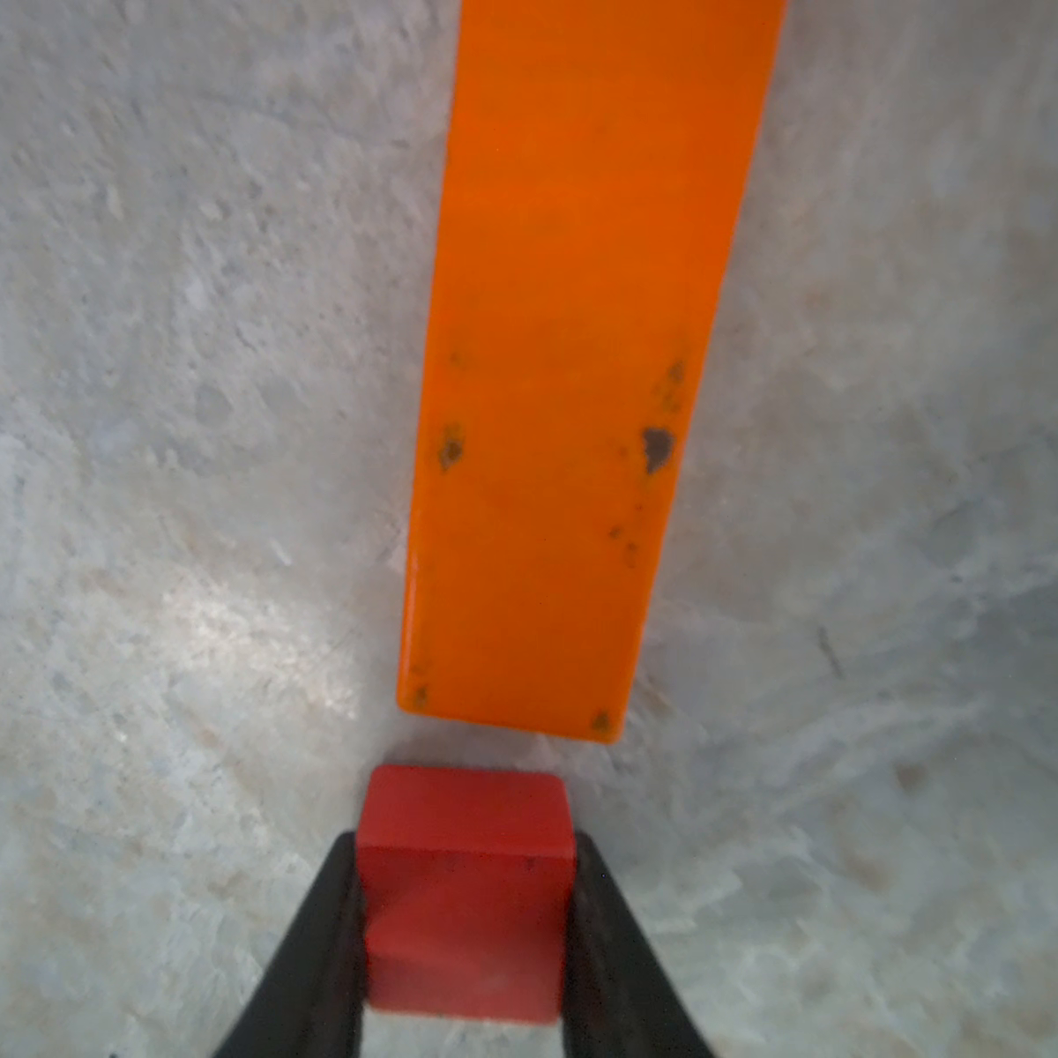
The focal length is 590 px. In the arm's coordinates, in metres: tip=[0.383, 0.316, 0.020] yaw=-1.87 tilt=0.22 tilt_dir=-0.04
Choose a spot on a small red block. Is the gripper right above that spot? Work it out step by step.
Small red block: at (461, 879)
Spot straight below the gripper: (474, 866)
Gap right in the image ≈ -0.001 m
Gap up in the image ≈ 0.009 m, ignoring height (the point only appears below the landing spot because of the viewpoint)
Image right, in the arm's axes = (cos(yaw), sin(yaw)) = (cos(-1.87), sin(-1.87)) = (-0.295, -0.956)
Image up, in the arm's axes = (-sin(yaw), cos(yaw)) = (0.956, -0.295)
Move = gap right · image right + gap up · image up = -0.001 · (-0.295, -0.956) + 0.009 · (0.956, -0.295) = (0.009, -0.002) m
Goal = tip + move = (0.383, 0.316) + (0.009, -0.002) = (0.392, 0.314) m
Length of the move = √(0.009² + (-0.002)²) = 0.009 m
Lined up (within 0.02 m)? 0.009 < 0.02, so yes
